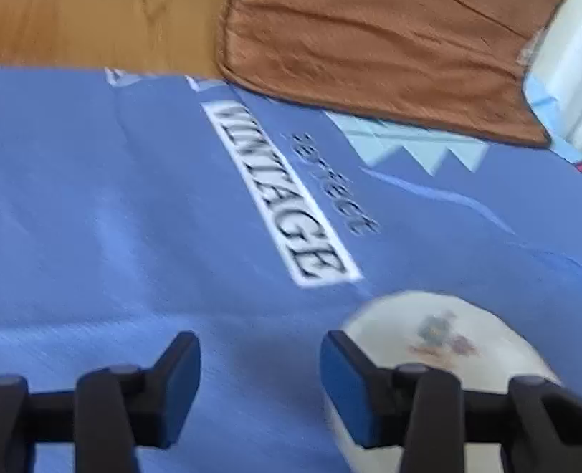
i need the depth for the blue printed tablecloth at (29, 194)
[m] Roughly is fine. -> 0.23
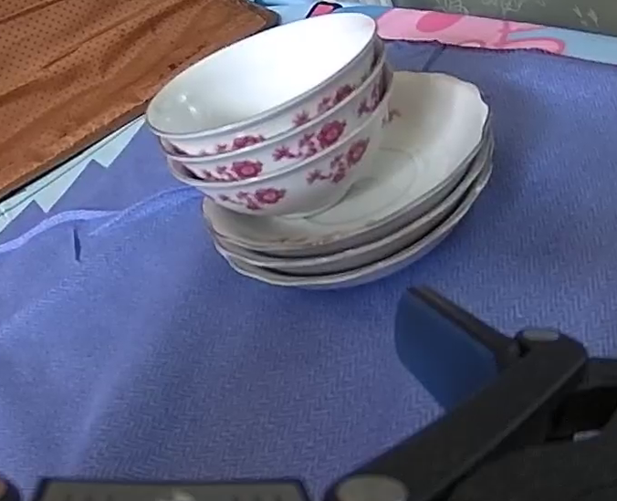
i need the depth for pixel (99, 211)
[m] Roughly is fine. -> 0.36
